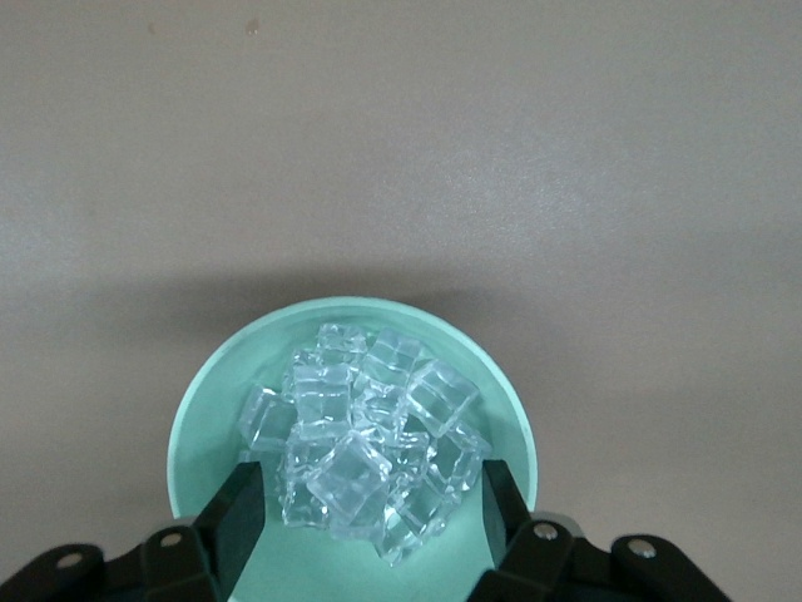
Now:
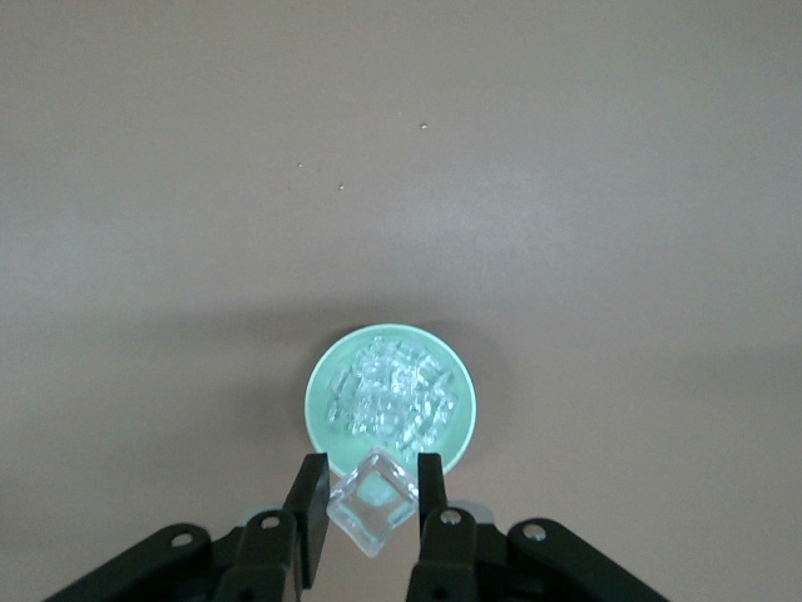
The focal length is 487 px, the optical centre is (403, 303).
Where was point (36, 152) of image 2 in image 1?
out of view
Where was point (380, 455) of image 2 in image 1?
moved
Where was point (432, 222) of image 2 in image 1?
[437, 96]
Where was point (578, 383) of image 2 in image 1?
[716, 407]
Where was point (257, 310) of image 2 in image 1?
[103, 275]
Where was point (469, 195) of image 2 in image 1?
[510, 39]
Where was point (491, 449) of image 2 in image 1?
hidden
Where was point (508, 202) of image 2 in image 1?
[587, 53]
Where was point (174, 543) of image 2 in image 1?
on the gripper
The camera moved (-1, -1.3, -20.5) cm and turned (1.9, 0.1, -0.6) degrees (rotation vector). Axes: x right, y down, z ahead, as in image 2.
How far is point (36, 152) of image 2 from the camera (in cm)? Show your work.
Match in image 1: out of view, so can't triangulate
Estimated depth ~ 41.7 cm
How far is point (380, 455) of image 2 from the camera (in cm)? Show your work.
Match in image 1: it moved, so can't triangulate
Estimated depth ~ 18.3 cm
